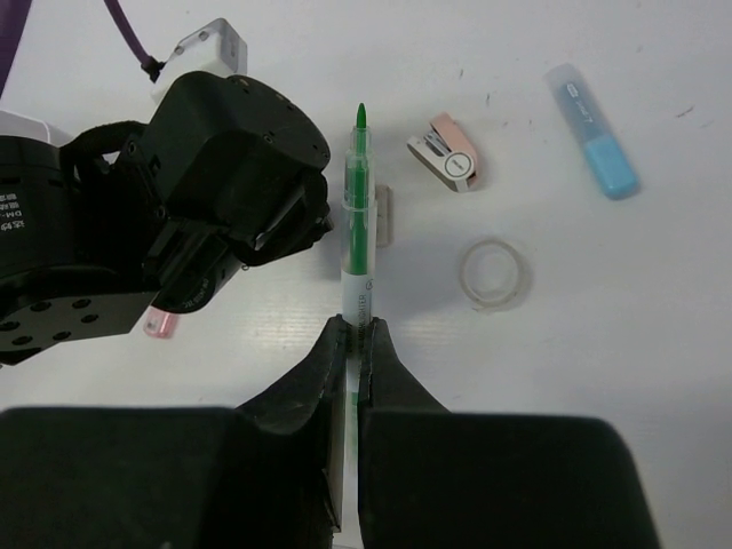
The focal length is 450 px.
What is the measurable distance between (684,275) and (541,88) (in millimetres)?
184

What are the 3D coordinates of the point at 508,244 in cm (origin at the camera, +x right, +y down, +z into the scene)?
(10.6, -2.2, 35.8)

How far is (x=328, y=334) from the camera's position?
12.3 centimetres

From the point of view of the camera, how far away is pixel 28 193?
0.164 m

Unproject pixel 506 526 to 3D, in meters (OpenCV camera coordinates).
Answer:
(0.008, 0.016, 0.028)

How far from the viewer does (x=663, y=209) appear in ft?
1.072

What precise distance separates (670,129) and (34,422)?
40.8 cm

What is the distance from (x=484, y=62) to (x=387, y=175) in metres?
0.130

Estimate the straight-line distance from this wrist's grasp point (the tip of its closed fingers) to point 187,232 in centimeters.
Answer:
9.6

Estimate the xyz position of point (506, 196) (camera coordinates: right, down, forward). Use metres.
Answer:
(0.106, -0.061, 0.366)

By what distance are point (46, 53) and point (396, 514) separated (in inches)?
30.38

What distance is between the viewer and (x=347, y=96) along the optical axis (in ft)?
1.409

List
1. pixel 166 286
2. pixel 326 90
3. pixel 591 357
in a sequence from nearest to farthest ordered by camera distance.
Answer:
pixel 166 286 → pixel 591 357 → pixel 326 90

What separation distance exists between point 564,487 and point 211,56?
0.943 feet

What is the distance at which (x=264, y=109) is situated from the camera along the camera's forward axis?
0.190 metres

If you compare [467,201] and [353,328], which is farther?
[467,201]

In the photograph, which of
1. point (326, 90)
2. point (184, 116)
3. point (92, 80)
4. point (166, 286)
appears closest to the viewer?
point (184, 116)

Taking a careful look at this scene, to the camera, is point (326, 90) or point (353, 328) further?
point (326, 90)

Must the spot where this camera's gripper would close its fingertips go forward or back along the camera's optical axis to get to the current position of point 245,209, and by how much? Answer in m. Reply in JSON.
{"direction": "forward", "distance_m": 0.053}

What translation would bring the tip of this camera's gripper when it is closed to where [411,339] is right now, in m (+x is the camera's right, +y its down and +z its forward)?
(0.035, 0.037, 0.221)

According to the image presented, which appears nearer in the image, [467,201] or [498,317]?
[498,317]

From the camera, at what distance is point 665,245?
32.3cm

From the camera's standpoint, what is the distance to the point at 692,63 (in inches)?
13.31

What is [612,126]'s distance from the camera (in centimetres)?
34.9

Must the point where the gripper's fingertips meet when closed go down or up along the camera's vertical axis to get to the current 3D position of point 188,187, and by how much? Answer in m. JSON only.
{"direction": "up", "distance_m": 0.053}

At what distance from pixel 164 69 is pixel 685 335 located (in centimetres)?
38.5

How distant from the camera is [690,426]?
0.299 m
